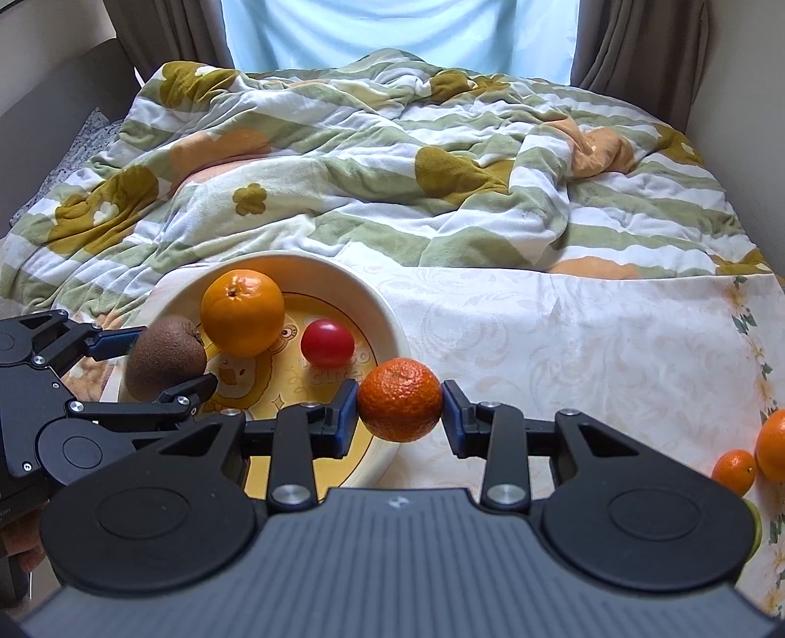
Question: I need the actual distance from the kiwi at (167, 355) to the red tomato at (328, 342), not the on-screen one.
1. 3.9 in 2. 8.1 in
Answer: 1. 3.9 in

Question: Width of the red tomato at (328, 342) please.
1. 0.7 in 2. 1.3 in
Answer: 2. 1.3 in

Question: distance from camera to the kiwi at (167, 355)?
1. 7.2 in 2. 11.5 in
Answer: 1. 7.2 in

